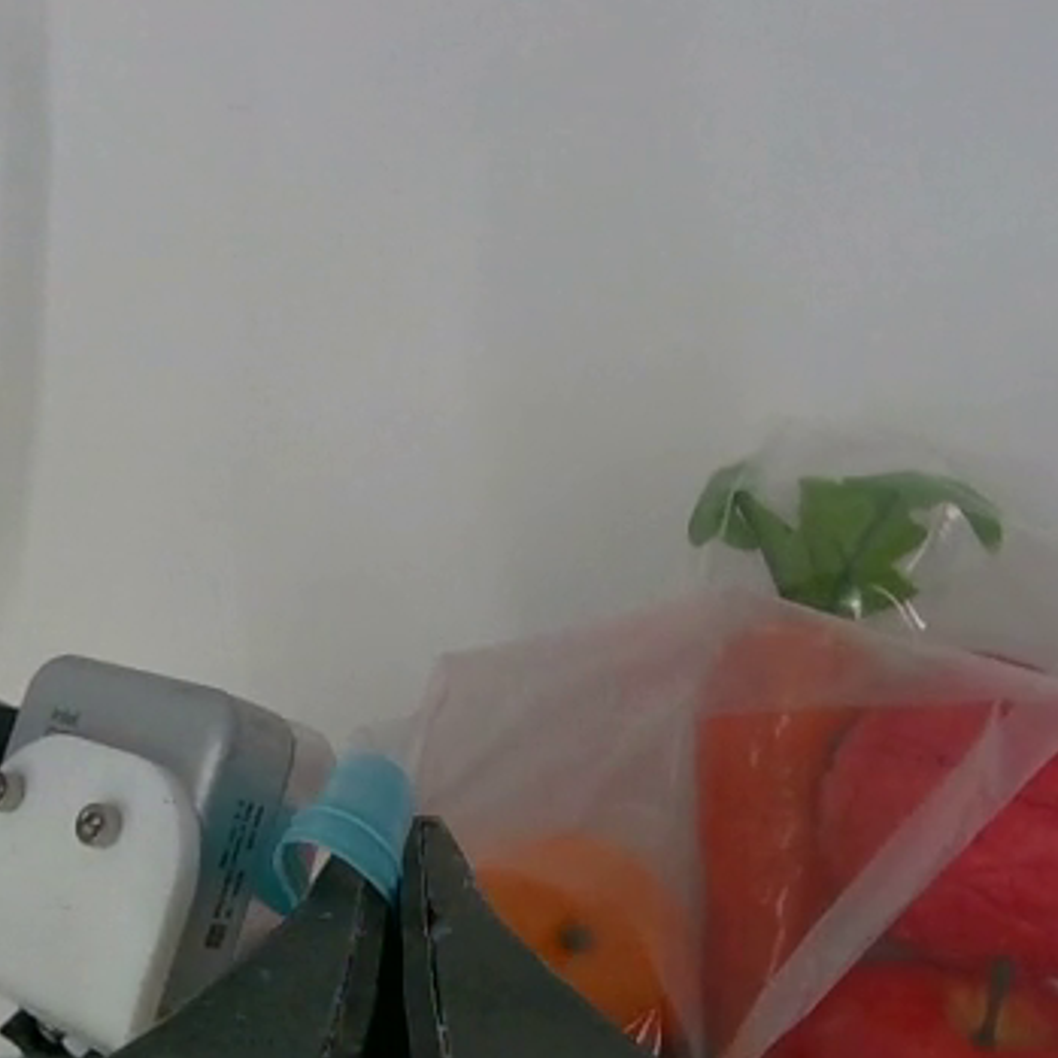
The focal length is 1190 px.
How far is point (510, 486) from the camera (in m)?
0.348
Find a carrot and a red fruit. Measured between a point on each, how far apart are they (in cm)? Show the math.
Carrot: at (774, 716), depth ≈ 29.7 cm
Red fruit: at (1056, 883), depth ≈ 25.3 cm
Offset across the image ≈ 5.9 cm
Depth offset = 29.7 - 25.3 = 4.4 cm
Total distance = √(offset across the image² + depth offset²) = √(5.9² + 4.4²) = 7.4 cm
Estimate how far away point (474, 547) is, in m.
0.349
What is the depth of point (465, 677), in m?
0.340
